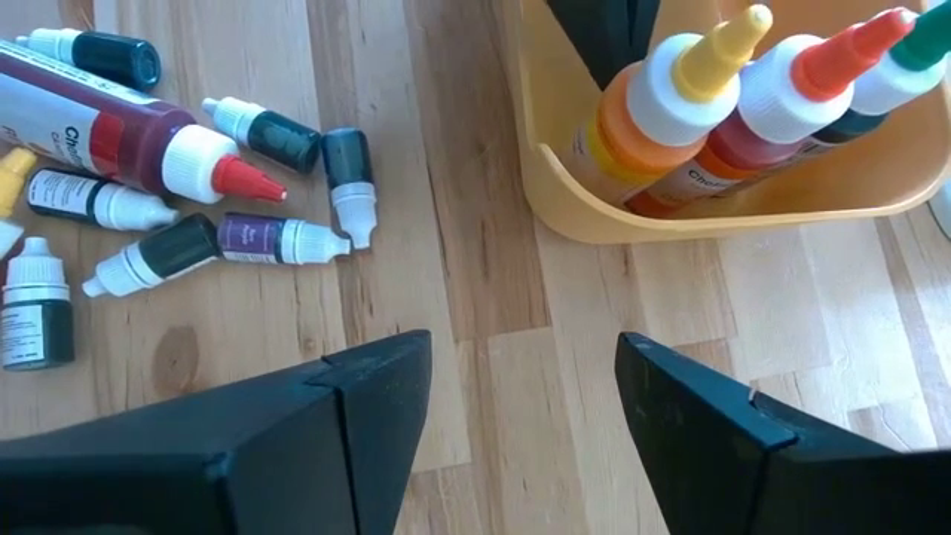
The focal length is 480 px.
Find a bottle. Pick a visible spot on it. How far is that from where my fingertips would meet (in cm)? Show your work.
Where the fingertips would meet: at (530, 351), depth ≈ 10.9 cm
Bottle: at (97, 125), depth ≈ 16.6 cm
Ahead = object depth − fingertip depth = 16.6 − 10.9 = 5.7 cm
Right of the fingertips ≈ -14.5 cm
Down from the fingertips ≈ -6.9 cm
Straight-line distance = √(ahead² + right² + down²) = √(5.7² + (-14.5)² + (-6.9)²) = 17.0 cm
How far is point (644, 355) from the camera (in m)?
0.09
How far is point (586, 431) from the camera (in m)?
0.21
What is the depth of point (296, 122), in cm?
19.7
